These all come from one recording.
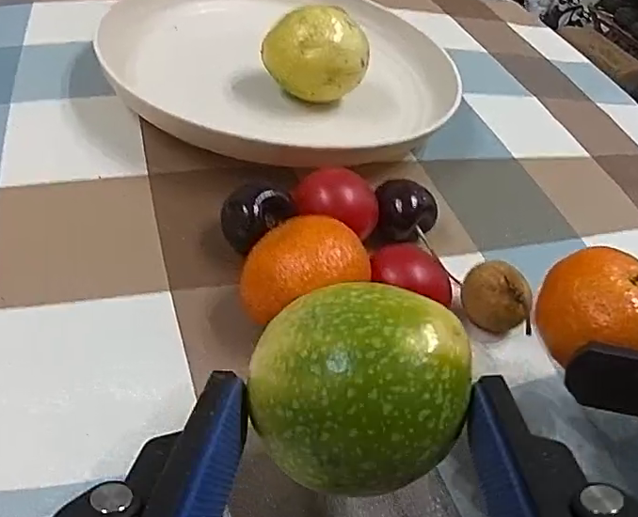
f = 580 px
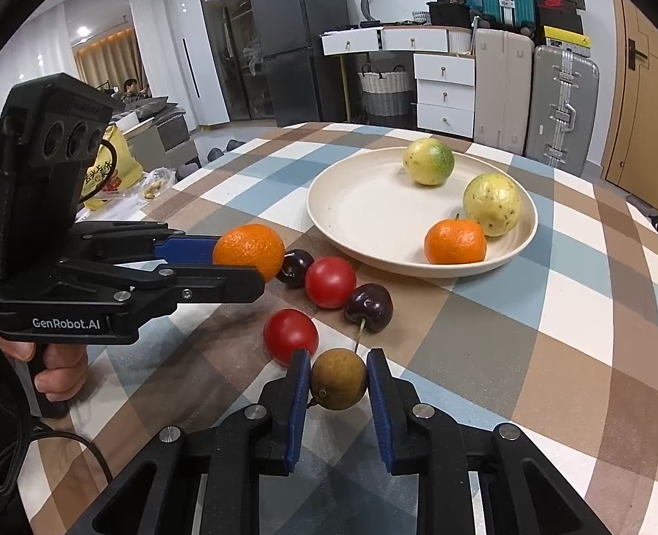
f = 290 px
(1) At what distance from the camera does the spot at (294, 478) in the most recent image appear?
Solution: 107 millimetres.
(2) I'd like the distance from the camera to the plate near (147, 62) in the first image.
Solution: It's 290 millimetres away.
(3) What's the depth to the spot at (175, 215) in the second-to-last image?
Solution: I'd estimate 223 millimetres.
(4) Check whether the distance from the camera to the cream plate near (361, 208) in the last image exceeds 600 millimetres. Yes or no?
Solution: No
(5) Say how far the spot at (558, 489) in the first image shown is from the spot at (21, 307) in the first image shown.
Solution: Just about 170 millimetres.
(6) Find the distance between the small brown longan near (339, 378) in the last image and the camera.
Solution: Estimated at 106 millimetres.
